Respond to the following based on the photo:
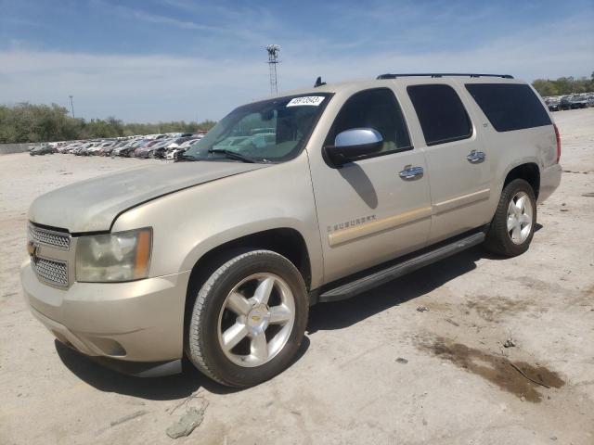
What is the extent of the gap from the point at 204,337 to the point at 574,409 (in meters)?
1.97

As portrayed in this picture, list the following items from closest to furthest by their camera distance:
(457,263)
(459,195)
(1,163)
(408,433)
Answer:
(408,433)
(459,195)
(457,263)
(1,163)

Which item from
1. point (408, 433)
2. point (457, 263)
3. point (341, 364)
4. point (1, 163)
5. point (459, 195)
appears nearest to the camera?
point (408, 433)

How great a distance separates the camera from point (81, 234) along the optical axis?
2.37m

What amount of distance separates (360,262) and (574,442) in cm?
159

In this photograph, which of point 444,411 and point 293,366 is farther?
point 293,366

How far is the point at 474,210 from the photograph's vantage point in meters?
4.09

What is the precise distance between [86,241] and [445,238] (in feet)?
9.51

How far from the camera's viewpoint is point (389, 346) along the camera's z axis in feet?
10.2

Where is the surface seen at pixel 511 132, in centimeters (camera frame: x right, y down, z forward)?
(211, -89, 448)

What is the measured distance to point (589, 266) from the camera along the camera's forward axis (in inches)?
172

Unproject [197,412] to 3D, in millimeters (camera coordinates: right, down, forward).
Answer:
(-556, 1057, 2539)

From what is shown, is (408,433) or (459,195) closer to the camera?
(408,433)

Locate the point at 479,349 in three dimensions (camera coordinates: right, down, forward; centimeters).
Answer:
(122, 84, 304)

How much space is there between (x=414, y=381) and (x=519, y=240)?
274 cm

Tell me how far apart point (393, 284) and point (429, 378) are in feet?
5.37

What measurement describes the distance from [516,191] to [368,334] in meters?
2.37

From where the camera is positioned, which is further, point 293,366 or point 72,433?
point 293,366

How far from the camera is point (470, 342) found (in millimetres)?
3139

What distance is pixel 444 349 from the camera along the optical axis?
10.00ft

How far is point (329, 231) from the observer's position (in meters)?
2.99

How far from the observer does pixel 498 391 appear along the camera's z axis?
8.40 ft

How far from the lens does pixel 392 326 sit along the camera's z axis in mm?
3414
